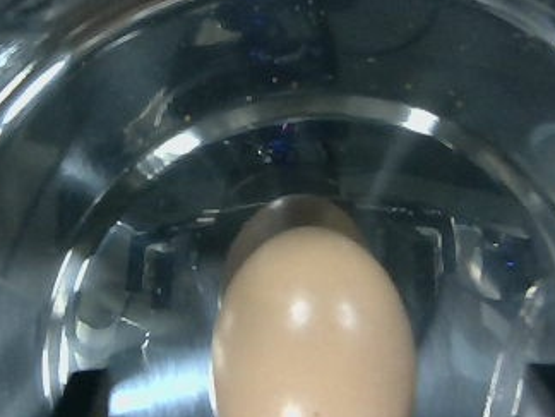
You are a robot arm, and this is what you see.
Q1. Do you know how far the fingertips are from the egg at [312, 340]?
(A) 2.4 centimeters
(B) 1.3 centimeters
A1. B

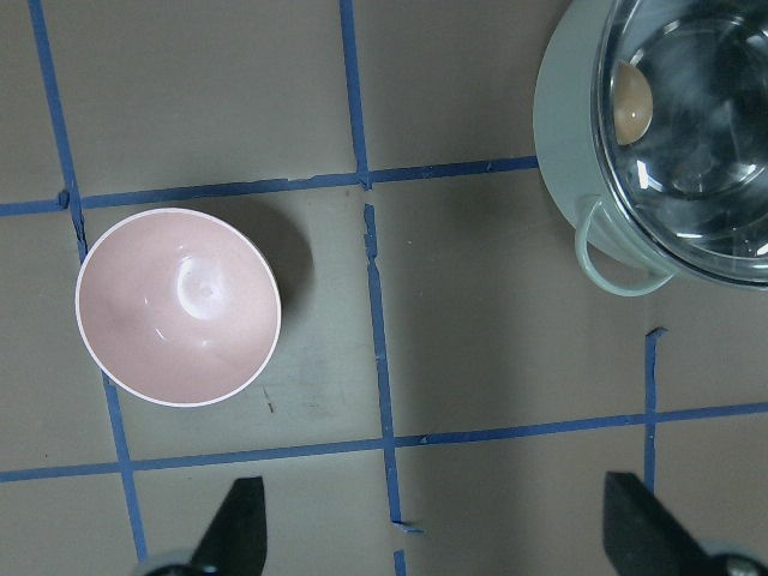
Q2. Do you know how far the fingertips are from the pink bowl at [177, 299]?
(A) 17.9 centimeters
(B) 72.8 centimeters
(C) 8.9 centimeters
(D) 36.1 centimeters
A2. D

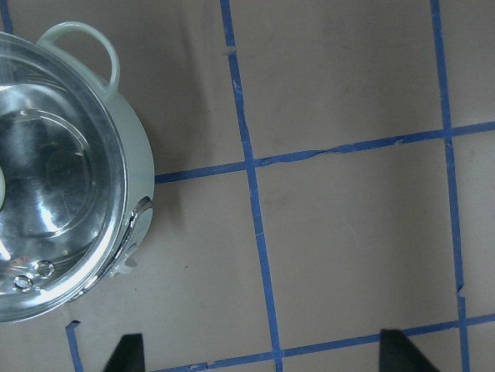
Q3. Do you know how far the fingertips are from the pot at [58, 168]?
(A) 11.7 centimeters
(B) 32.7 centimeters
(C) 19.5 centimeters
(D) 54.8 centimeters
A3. B

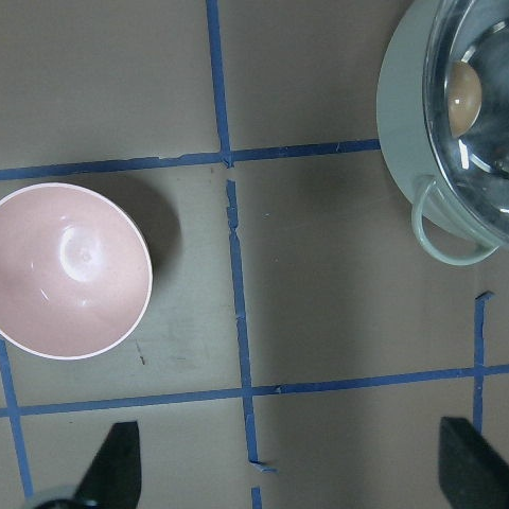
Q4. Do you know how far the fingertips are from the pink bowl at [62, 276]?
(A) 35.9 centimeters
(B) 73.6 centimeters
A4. A

